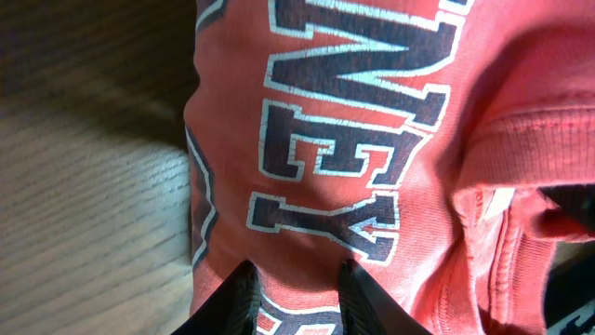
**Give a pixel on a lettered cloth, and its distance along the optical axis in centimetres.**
(324, 140), 7.5 cm

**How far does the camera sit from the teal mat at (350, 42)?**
Not in frame

